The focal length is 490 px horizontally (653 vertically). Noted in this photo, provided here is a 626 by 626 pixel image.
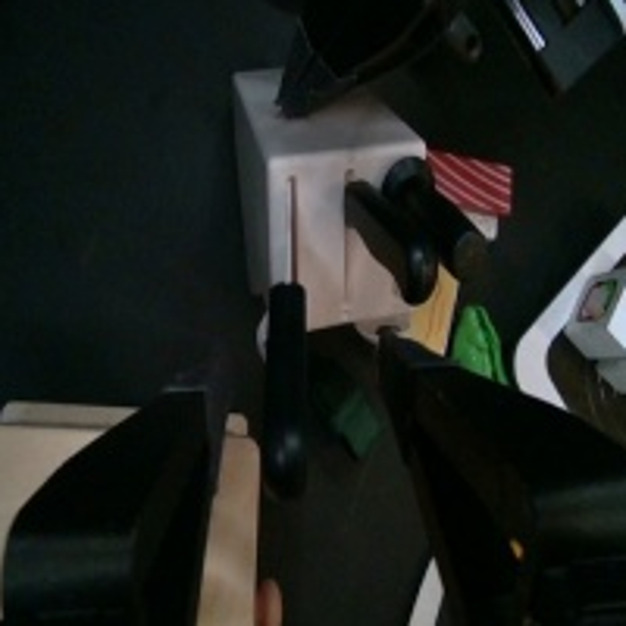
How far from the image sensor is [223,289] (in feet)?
0.991

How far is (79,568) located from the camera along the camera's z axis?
69mm

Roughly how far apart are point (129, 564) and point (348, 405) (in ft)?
0.729

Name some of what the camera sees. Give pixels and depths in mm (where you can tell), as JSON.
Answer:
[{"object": "table", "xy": [82, 226], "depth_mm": 289}, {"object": "holder", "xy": [330, 195]}]

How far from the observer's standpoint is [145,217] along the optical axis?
0.296 m

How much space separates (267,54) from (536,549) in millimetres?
290

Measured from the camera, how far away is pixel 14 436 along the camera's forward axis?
0.613 feet

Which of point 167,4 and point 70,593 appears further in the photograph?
point 167,4

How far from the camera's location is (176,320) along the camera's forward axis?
0.296m

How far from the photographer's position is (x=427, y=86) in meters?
0.327

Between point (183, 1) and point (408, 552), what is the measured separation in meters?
0.299

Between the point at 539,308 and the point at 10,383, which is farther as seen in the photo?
the point at 539,308

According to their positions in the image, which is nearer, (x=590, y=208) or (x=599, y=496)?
(x=599, y=496)

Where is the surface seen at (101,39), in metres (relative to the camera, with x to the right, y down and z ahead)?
(-0.132, -0.129, 0.296)

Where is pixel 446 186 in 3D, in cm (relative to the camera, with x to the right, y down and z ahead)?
(8.1, -5.8, 30.1)

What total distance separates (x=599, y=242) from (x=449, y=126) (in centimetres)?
12.2

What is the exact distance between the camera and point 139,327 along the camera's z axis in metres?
0.292

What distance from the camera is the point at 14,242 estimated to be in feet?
0.927
